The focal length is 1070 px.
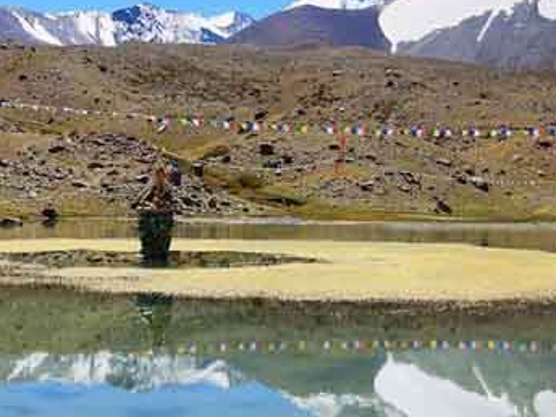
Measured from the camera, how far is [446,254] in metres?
50.5

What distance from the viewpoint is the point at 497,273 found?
40887mm

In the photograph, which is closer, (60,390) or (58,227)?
(60,390)

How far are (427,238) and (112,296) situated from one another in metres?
36.6

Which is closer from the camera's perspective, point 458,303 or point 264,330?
point 264,330

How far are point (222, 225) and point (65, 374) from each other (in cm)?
5899

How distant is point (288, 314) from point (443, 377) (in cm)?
859

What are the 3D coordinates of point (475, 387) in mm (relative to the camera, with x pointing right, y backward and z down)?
(3773, -20388, 3404)

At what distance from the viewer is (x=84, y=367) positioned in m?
21.8

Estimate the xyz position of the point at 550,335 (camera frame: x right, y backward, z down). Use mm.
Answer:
(6676, -26178, 3112)

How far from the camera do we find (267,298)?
32534 mm

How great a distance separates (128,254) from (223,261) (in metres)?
5.53

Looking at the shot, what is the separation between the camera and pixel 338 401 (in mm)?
19016

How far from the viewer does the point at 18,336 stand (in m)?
24.9

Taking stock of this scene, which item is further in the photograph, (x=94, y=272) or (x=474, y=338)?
(x=94, y=272)

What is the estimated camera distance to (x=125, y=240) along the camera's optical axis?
60706 mm

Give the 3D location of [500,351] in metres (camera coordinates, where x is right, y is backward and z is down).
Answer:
(4.96, -23.84, 3.19)

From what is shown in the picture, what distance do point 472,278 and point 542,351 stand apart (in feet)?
49.2

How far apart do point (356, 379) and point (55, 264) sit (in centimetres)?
2430

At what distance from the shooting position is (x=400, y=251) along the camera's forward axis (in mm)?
53039

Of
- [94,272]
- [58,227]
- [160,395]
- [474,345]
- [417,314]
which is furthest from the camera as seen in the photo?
[58,227]

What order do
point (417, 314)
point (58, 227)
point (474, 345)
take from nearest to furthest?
point (474, 345)
point (417, 314)
point (58, 227)

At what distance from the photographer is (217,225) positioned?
79703 mm
